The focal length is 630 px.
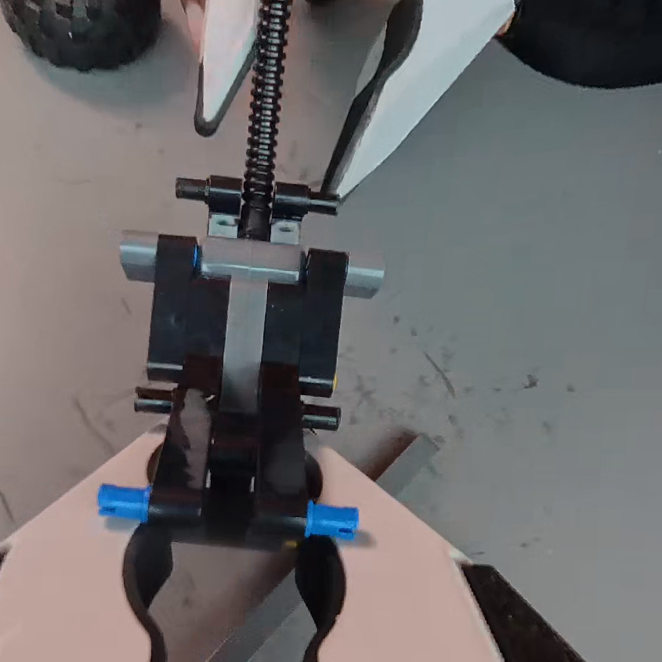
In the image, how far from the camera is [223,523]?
105mm

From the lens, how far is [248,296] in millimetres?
137

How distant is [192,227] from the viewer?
0.23 m

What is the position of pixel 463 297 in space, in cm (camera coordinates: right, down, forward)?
(4.3, -0.7, 24.1)

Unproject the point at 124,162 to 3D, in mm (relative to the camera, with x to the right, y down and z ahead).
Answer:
(-74, -55, 233)

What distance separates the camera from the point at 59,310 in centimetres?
19.3

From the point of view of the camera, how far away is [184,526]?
9.1 cm

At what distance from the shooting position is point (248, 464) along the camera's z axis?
0.348 feet

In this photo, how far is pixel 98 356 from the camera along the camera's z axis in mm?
188

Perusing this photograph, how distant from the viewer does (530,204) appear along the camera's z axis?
27.5 cm

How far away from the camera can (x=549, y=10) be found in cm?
31.5
